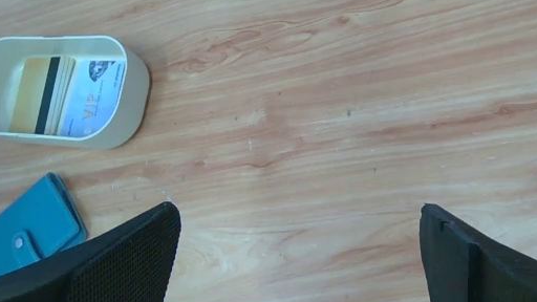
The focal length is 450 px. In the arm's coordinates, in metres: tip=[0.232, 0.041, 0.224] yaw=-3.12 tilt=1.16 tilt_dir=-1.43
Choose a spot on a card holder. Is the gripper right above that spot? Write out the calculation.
Card holder: pixel (38, 228)
Spot straight below the gripper: (381, 256)
Gap right in the picture ≈ -0.316 m
Gap up in the picture ≈ 0.027 m
Picture right, in the arm's axes = (cos(yaw), sin(yaw)) = (cos(-3.12), sin(-3.12)) = (-1.000, -0.022)
Picture up, in the arm's axes = (-sin(yaw), cos(yaw)) = (0.022, -1.000)
Move = gap right × picture right + gap up × picture up = -0.316 × (-1.000, -0.022) + 0.027 × (0.022, -1.000) = (0.317, -0.020) m
Goal = tip + move = (0.232, 0.041) + (0.317, -0.020) = (0.549, 0.021) m
Distance to move = √(0.317² + (-0.020)²) = 0.318 m
Lined up (within 0.02 m)? 0.318 ≥ 0.02, so no
